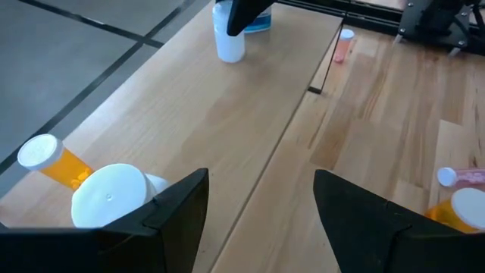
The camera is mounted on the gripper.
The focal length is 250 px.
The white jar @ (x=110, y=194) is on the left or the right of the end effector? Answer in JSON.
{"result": "left"}
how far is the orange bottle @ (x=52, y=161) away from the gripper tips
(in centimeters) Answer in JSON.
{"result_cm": 15.3}
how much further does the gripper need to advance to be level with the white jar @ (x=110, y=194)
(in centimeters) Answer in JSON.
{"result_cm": 1.1}
